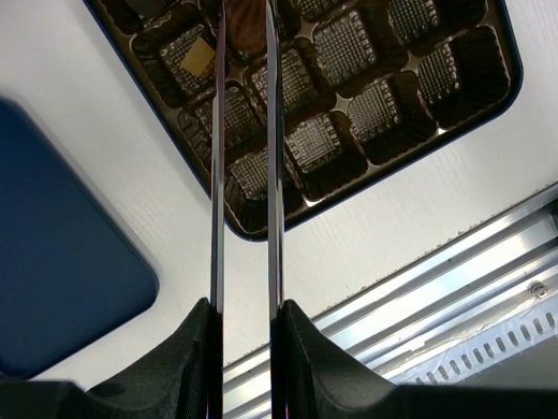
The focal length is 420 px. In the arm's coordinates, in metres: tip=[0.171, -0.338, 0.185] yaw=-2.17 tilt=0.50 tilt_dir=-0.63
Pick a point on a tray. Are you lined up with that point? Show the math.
Tray: at (416, 83)
Spot straight below the gripper: (246, 210)
Gap right in the image ~ 0.095 m
Gap up in the image ~ 0.078 m
Image right, in the arm's axes = (cos(yaw), sin(yaw)) = (cos(-2.17), sin(-2.17)) = (-0.564, -0.826)
Image up, in the arm's axes = (-sin(yaw), cos(yaw)) = (0.826, -0.564)
Move = gap right * image right + gap up * image up = 0.095 * (-0.564, -0.826) + 0.078 * (0.826, -0.564) = (0.011, -0.122) m
Goal = tip + move = (0.171, -0.338) + (0.011, -0.122) = (0.182, -0.460) m
Length of the move = sqrt(0.011**2 + (-0.122)**2) = 0.122 m
Lined up (within 0.02 m)? 0.122 >= 0.02, so no
